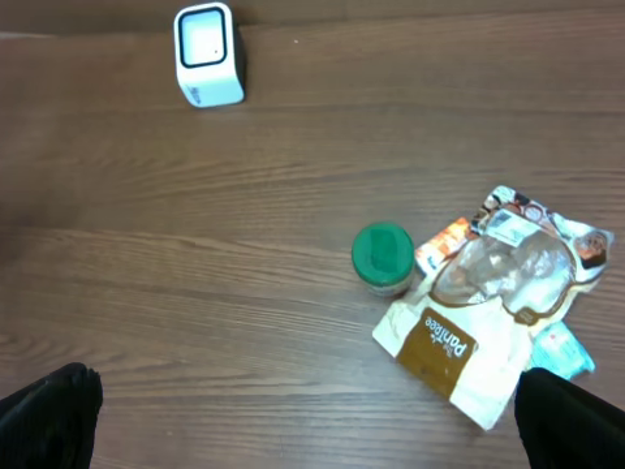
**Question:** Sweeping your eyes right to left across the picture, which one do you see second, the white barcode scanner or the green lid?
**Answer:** the white barcode scanner

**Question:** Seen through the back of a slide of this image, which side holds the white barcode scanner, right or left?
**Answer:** right

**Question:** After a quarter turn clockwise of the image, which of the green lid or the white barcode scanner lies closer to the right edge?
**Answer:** the white barcode scanner

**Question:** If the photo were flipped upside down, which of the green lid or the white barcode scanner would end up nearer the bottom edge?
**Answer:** the white barcode scanner

